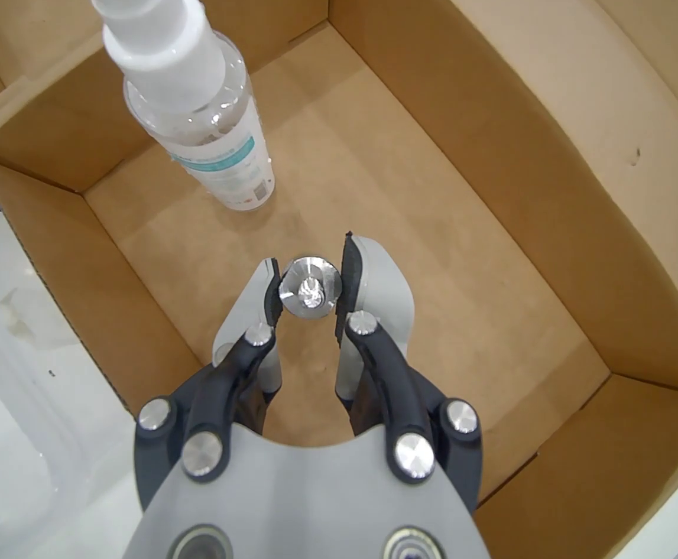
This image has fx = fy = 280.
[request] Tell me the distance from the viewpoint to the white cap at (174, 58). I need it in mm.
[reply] 60 millimetres, roughly.
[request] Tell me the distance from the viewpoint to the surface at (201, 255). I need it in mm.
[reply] 168 millimetres, roughly.
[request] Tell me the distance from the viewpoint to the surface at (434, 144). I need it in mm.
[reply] 182 millimetres, roughly.
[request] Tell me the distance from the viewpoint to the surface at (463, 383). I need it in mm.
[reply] 181 millimetres, roughly.
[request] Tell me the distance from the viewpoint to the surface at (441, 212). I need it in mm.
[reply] 181 millimetres, roughly.
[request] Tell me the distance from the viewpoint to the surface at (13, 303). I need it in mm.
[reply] 160 millimetres, roughly.
